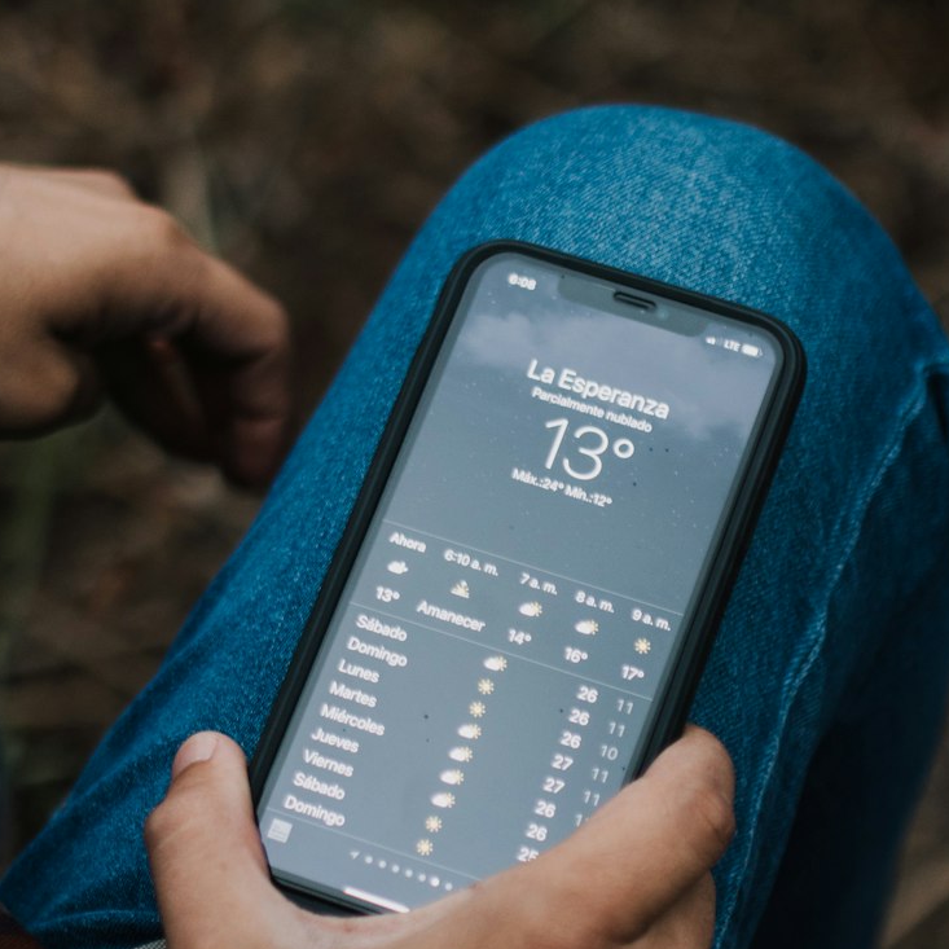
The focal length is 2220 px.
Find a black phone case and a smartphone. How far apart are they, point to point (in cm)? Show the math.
Black phone case: at (715, 565), depth ≈ 48.8 cm
Smartphone: at (521, 574), depth ≈ 49.5 cm
Offset across the image ≈ 4.3 cm
Depth offset = 49.5 - 48.8 = 0.7 cm
Straight-line distance = √(offset across the image² + depth offset²) = √(4.3² + 0.7²) = 4.4 cm
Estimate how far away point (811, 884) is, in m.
0.573
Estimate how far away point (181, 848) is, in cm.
43.5
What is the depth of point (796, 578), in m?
0.508
